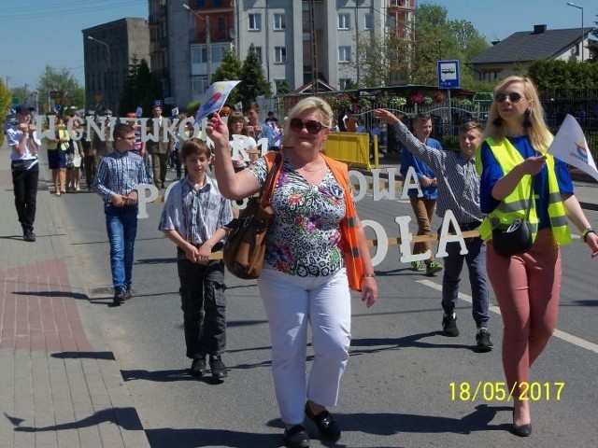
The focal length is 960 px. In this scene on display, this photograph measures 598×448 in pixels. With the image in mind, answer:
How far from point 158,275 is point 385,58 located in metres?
48.6

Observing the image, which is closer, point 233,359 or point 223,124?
point 223,124

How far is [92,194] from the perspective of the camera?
2252 cm

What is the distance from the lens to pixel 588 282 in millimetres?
10062

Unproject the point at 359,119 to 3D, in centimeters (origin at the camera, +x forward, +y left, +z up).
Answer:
(3522, -220, 384)

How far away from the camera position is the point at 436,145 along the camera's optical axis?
9.90m

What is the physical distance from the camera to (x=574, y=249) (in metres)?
12.5

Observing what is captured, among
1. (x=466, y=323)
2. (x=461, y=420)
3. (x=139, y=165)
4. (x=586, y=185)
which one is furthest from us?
(x=586, y=185)

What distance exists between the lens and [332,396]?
5031 mm

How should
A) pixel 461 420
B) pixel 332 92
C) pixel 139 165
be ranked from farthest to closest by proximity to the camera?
pixel 332 92, pixel 139 165, pixel 461 420

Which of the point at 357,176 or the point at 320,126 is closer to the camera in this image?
the point at 320,126

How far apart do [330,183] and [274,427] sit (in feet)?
5.01

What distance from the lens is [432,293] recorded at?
962 centimetres

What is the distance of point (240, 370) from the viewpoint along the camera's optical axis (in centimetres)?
682

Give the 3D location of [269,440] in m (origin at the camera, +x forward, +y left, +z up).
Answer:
(5.27, 0.16, -1.18)

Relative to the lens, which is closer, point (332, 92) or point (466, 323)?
point (466, 323)

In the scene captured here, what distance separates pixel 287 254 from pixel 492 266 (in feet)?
3.75

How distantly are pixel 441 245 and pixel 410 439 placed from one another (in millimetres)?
2517

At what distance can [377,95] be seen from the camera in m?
36.4

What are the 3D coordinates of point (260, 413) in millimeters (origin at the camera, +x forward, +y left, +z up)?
(5758, 232, -1137)

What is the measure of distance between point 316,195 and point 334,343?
0.74 metres

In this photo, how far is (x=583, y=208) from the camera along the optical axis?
18594 millimetres

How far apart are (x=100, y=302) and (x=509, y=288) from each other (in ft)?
17.8
